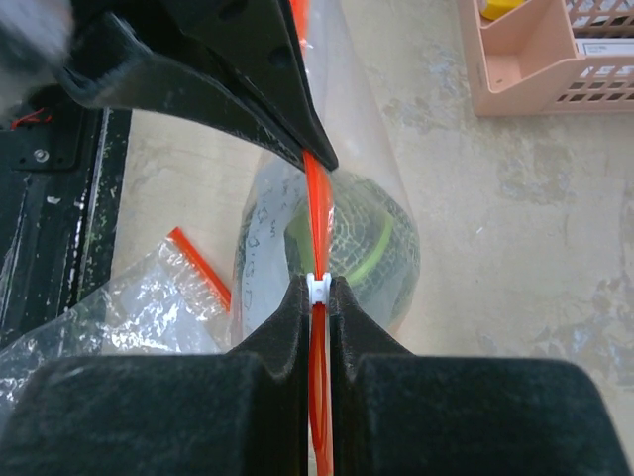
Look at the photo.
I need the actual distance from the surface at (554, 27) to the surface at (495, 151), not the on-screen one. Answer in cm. Roughly 12.8 cm.
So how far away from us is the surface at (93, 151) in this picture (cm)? Roughly 42.4 cm.
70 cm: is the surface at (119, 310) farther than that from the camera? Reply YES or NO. NO.
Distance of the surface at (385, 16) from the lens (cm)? Roughly 47.4 cm.
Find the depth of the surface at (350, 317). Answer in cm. Roughly 10.0 cm.
